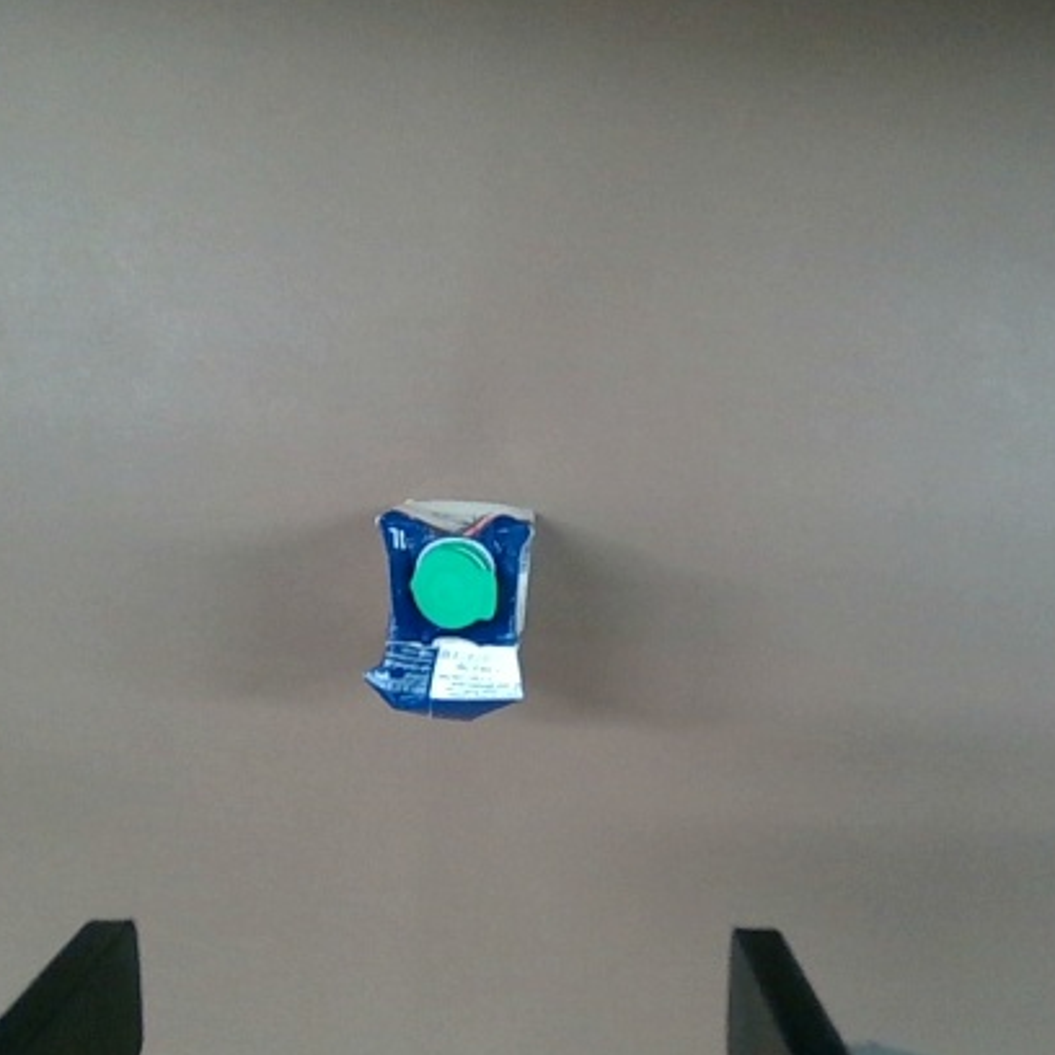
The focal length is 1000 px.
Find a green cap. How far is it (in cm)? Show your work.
Pixel: (456, 577)
Edges: (455, 539), (455, 629)
Size in the image = 629 - 539 = 90 px
Physical size ~ 3.4 cm
Depth = focal length * physical size / size in the image = 1000 * 3.4 / 90 = 37.8 cm
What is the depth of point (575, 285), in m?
0.560
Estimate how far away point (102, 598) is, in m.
0.583
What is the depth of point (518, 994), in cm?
60.8
